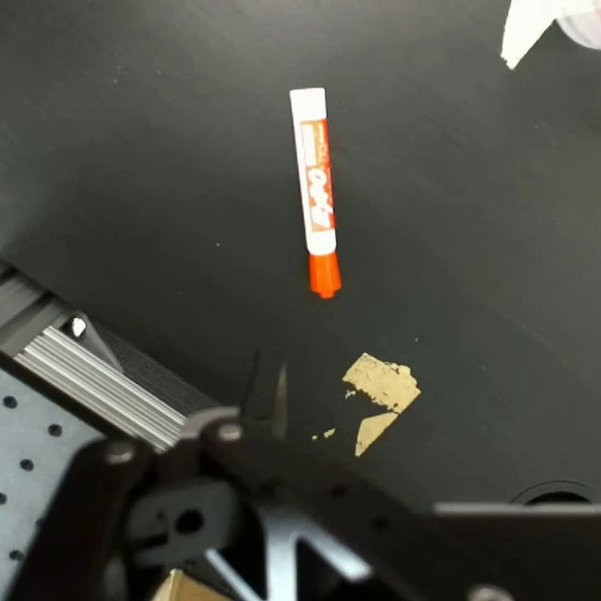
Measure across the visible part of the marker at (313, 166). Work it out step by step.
True size ≈ 12.5 cm
Edges: (307, 89), (324, 298)
Size in pixels = √((324 − 307)² + (298 − 89)²) = 210 px
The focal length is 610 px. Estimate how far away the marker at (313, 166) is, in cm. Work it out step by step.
Depth = focal length × true size / size in pixels = 610 × 12.5 / 210 = 36.3 cm
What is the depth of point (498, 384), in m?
0.423
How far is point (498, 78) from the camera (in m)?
0.357
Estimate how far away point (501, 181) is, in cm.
37.8
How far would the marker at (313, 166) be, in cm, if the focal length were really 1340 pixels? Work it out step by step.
Depth = focal length × true size / size in pixels = 1340 × 12.5 / 210 = 79.8 cm
